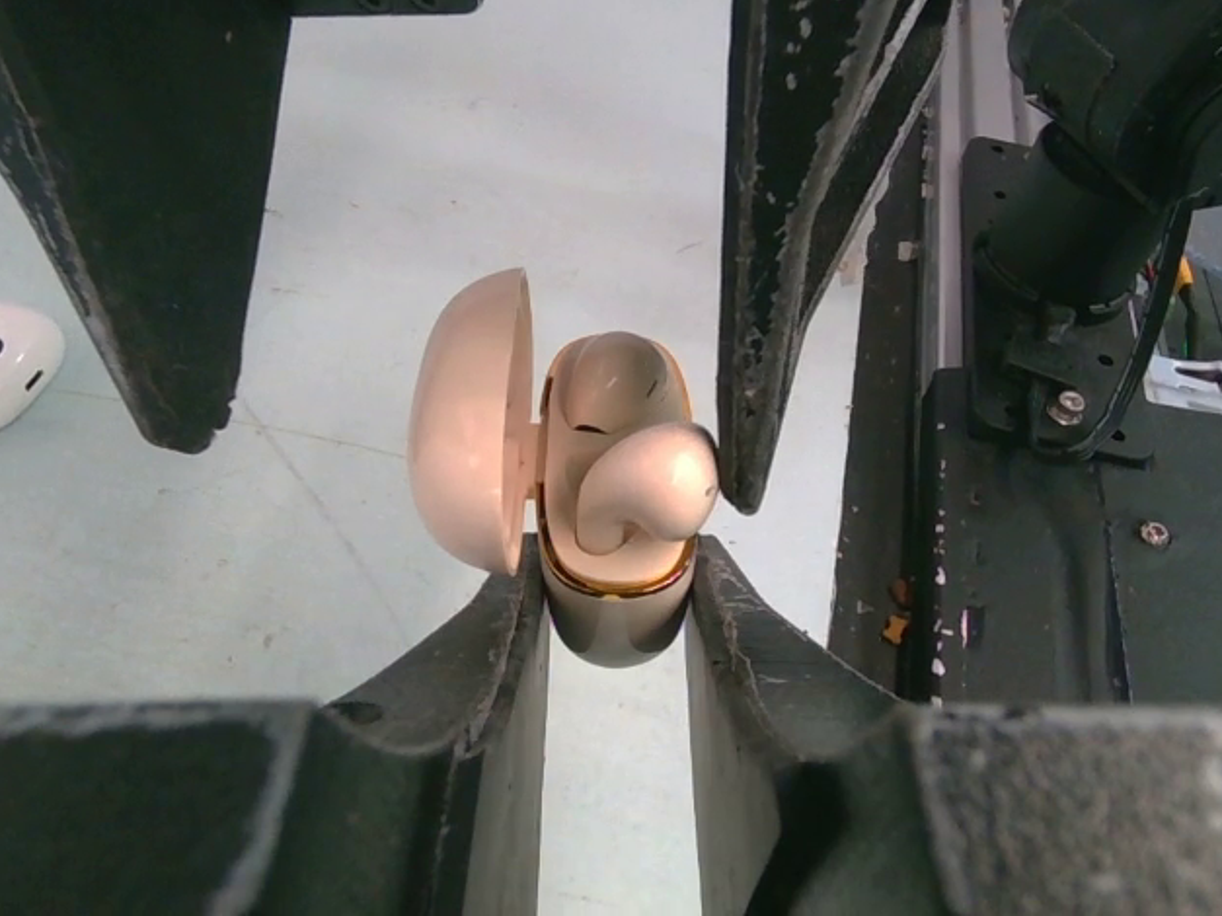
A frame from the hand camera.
Would you say the lid is wider than 1.5 inches?
no

How far is the lid at (468, 419) from the beige charging case at (618, 612) (inches)? Number only.
1.3

